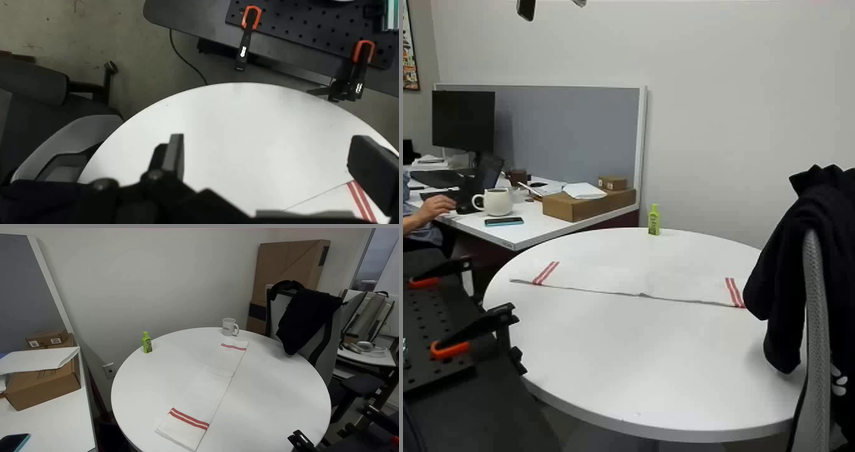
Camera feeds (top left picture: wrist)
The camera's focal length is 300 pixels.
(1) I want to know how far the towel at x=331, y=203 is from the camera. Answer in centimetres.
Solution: Depth: 68.4 centimetres.
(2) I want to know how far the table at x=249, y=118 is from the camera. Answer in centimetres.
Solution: Depth: 71.9 centimetres.
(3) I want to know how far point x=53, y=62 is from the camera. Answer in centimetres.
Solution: Depth: 179.8 centimetres.
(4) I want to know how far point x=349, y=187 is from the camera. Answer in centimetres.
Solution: Depth: 67.9 centimetres.
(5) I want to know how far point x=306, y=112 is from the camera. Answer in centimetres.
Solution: Depth: 69.3 centimetres.
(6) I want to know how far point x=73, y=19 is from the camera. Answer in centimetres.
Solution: Depth: 175.4 centimetres.
